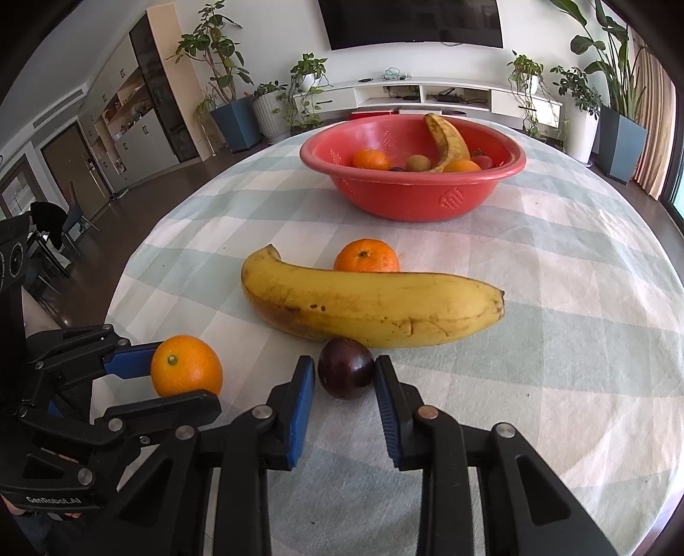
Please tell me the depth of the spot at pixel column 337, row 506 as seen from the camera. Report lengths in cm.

8.6 centimeters or so.

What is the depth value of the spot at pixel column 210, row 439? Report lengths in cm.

Depth: 6.8 centimeters.

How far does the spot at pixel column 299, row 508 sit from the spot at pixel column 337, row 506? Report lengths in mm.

Around 17 millimeters.

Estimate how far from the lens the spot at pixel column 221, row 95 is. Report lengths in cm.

It's roughly 174.2 centimeters from the lens.

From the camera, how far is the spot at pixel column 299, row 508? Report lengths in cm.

Maybe 8.7 centimeters.

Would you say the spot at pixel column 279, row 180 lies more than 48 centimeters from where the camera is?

nope

